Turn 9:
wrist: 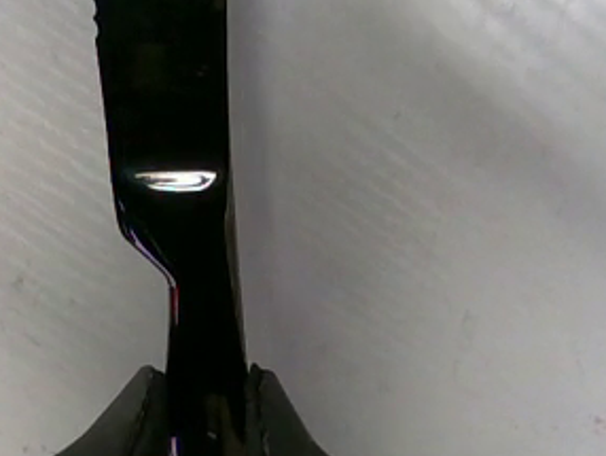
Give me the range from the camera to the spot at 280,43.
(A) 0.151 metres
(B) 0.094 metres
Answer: (A) 0.151 metres
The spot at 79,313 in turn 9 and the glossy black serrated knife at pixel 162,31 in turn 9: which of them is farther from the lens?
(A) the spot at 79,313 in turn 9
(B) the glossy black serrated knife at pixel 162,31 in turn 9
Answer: (A) the spot at 79,313 in turn 9
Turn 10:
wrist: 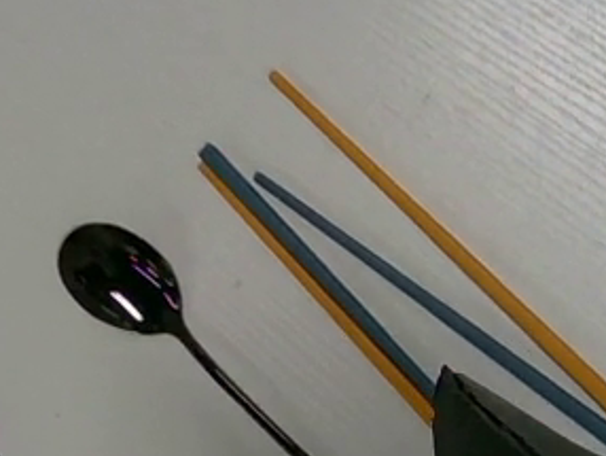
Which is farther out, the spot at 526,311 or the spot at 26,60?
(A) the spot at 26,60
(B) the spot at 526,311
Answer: (A) the spot at 26,60
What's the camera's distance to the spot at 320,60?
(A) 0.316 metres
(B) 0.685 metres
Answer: (A) 0.316 metres
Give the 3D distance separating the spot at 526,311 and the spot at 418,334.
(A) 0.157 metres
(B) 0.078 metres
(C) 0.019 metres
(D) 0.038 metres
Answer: (D) 0.038 metres
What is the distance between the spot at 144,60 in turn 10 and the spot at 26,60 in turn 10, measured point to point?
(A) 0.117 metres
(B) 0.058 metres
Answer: (B) 0.058 metres
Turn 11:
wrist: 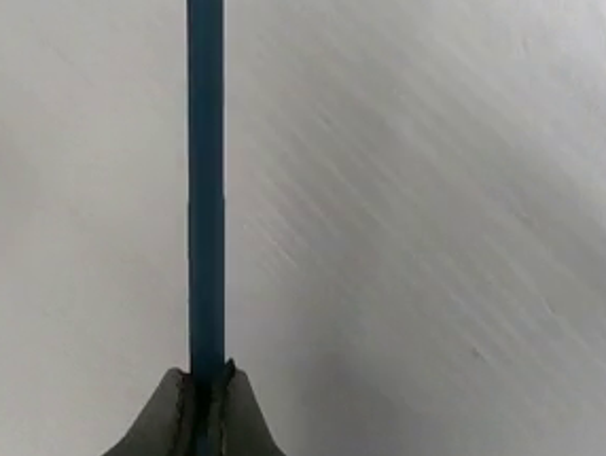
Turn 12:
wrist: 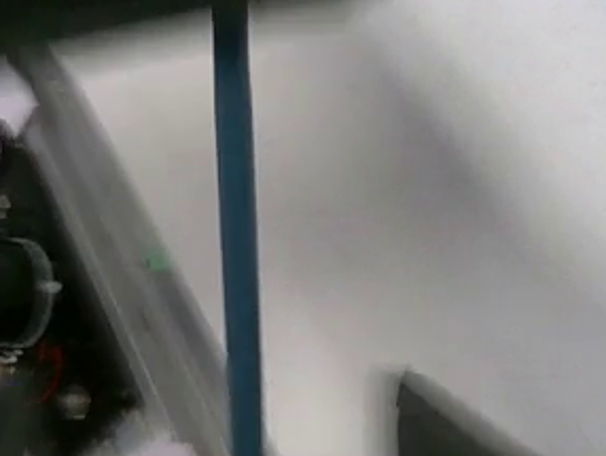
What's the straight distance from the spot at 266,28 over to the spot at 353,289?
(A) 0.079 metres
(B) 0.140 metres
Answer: (B) 0.140 metres
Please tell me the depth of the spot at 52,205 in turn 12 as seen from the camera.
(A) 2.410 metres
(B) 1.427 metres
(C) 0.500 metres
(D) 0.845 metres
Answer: (C) 0.500 metres
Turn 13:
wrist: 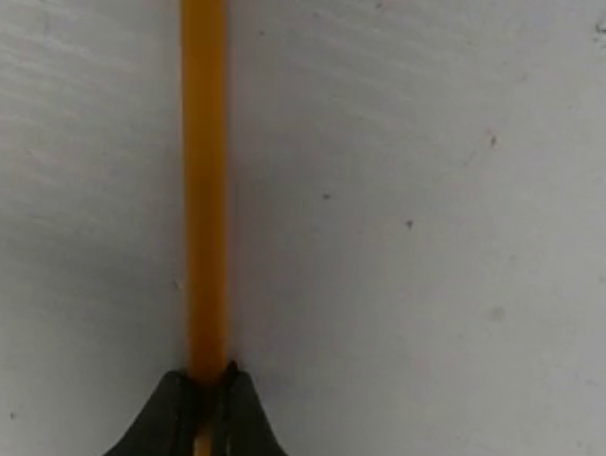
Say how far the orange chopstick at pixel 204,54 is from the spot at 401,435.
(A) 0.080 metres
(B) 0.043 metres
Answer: (A) 0.080 metres
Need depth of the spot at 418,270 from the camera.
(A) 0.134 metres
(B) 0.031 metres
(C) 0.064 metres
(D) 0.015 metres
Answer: (A) 0.134 metres
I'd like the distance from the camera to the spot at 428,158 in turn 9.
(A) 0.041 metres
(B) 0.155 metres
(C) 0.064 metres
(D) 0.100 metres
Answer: (B) 0.155 metres
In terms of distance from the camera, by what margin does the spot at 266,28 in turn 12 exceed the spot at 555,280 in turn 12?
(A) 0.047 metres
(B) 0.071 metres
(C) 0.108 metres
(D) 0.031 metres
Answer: (C) 0.108 metres
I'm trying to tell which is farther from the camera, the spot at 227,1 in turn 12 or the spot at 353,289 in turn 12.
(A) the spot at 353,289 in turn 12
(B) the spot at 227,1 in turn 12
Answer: (A) the spot at 353,289 in turn 12
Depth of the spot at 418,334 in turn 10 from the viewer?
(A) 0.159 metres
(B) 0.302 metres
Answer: (B) 0.302 metres
